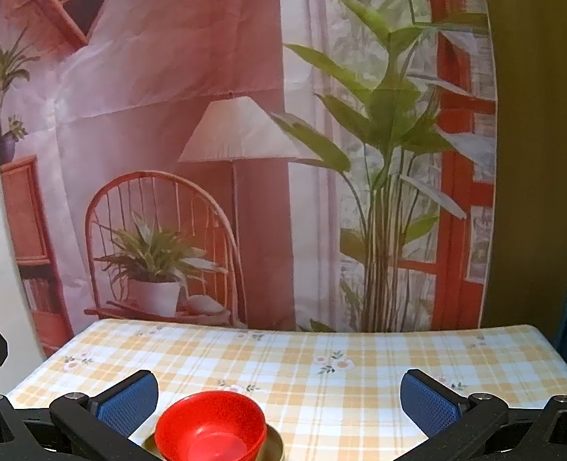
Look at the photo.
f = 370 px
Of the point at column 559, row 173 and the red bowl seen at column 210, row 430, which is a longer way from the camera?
point at column 559, row 173
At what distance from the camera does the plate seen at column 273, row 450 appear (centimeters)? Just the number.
37.5
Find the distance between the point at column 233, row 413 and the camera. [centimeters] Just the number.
39.8
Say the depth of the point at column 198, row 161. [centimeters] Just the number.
75.2
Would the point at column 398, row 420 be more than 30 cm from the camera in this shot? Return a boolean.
true
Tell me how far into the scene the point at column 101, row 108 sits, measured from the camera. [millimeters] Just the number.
770
